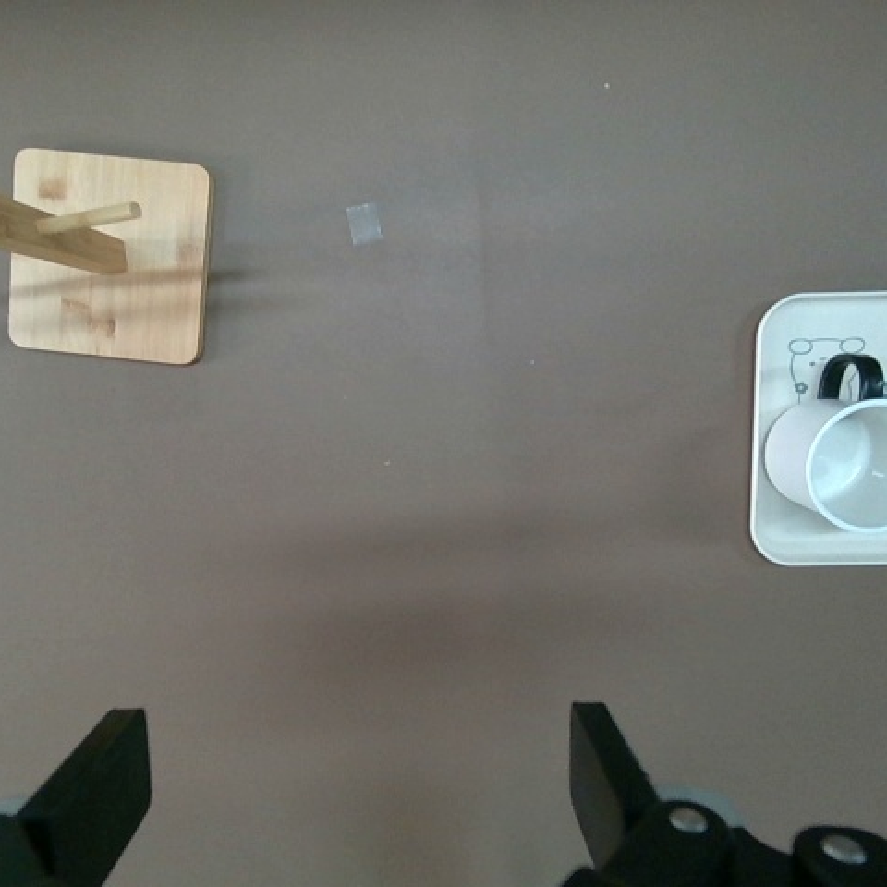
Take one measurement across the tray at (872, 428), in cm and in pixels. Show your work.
Real size ≈ 21.9 cm
Opposite edges: (872, 292), (872, 564)
Apparent size = 564 - 292 = 272 px
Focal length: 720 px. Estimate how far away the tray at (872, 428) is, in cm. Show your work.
Distance = focal length · real size / apparent size = 720 · 21.9 / 272 = 58.0 cm
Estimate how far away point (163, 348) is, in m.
0.589
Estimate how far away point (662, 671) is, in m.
0.604
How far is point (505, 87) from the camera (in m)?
0.556
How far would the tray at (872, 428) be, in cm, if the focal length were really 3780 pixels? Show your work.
Distance = focal length · real size / apparent size = 3780 · 21.9 / 272 = 304.3 cm
